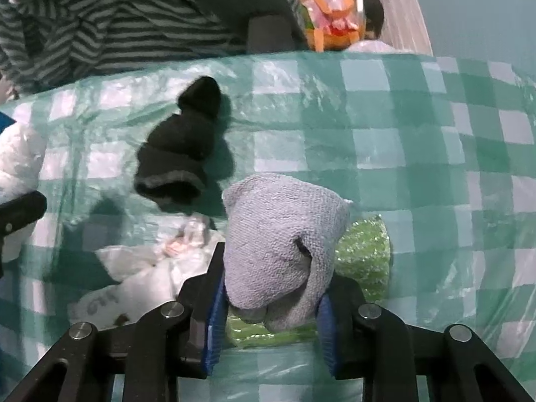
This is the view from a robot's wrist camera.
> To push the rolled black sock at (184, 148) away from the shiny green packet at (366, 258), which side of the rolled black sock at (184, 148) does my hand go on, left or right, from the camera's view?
right
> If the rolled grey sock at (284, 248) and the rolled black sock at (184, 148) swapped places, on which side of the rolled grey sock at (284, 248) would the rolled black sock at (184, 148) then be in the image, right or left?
right
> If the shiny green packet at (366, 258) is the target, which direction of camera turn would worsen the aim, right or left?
left
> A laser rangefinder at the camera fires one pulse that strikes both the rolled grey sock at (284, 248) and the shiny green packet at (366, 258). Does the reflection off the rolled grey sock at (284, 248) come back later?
no
